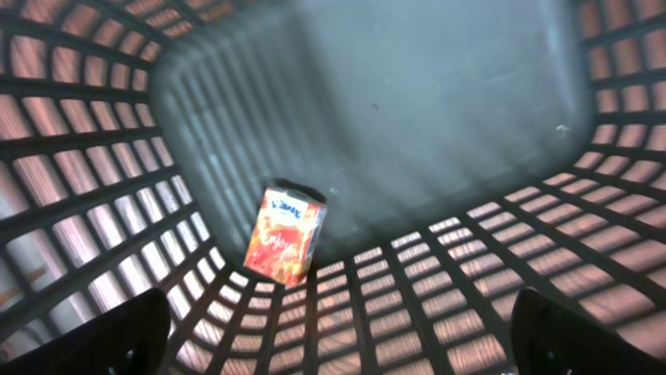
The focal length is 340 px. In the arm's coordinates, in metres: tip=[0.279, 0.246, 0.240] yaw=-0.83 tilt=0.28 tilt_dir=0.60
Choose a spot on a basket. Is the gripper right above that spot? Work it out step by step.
Basket: at (114, 220)
Going straight down, the gripper lands at: (323, 181)
Offset right in the picture: about -0.132 m
Offset up in the picture: about -0.009 m
Picture right, in the arm's axes = (cos(yaw), sin(yaw)) = (cos(-0.83), sin(-0.83)) = (0.675, -0.738)
Picture up, in the arm's axes = (-sin(yaw), cos(yaw)) = (0.738, 0.675)
Move = offset right * picture right + offset up * picture up = -0.132 * (0.675, -0.738) + (-0.009) * (0.738, 0.675) = (-0.096, 0.091) m
New position = tip + move = (0.279, 0.246) + (-0.096, 0.091) = (0.183, 0.337) m
Length of the move = sqrt((-0.096)^2 + 0.091^2) = 0.132 m
Lined up (within 0.02 m)? 0.132 >= 0.02, so no
